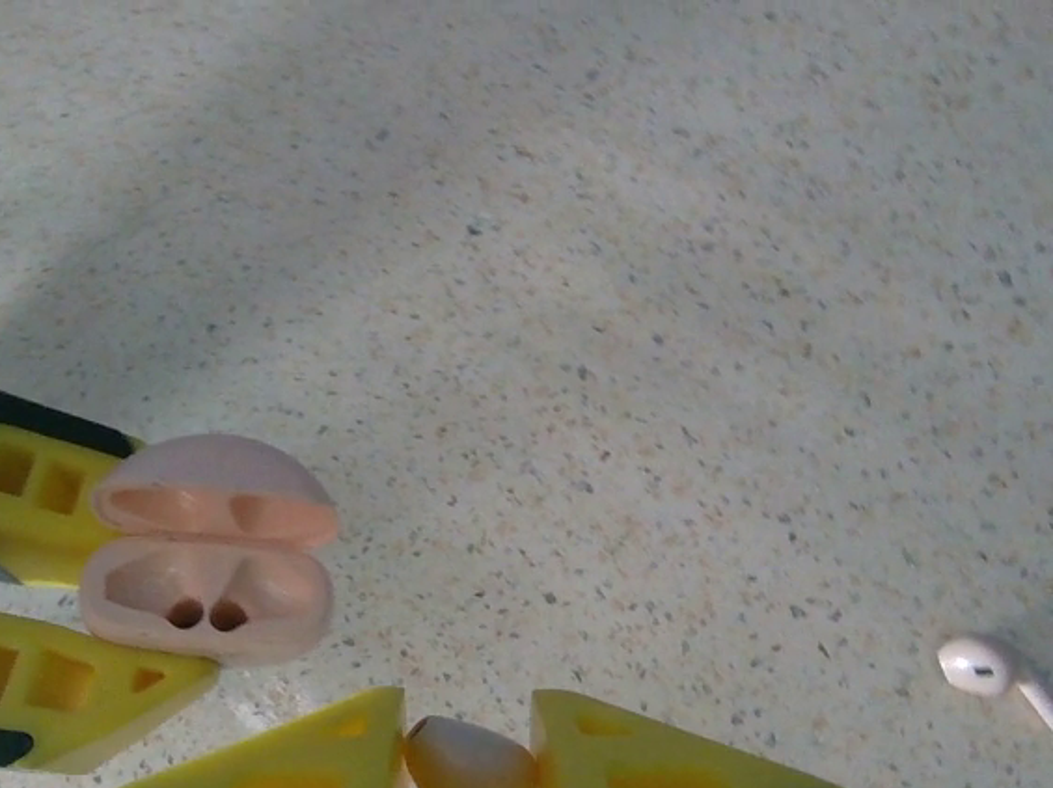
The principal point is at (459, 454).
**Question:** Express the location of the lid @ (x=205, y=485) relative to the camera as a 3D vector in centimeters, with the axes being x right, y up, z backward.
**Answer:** (-4.7, -0.6, -13.6)

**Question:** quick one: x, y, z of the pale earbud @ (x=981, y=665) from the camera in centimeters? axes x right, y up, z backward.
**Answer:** (12.9, -5.2, -17.8)

